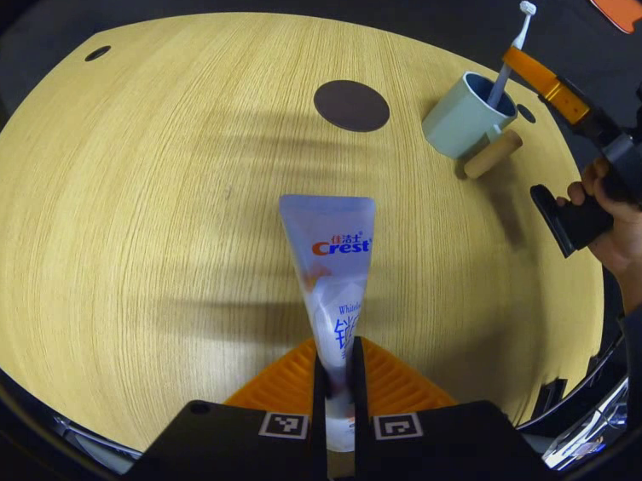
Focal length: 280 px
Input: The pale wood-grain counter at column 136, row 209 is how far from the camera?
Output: 22.5 cm.
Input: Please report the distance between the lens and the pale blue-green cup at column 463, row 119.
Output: 24.9 cm.
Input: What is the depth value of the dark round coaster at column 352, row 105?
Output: 30.4 cm.
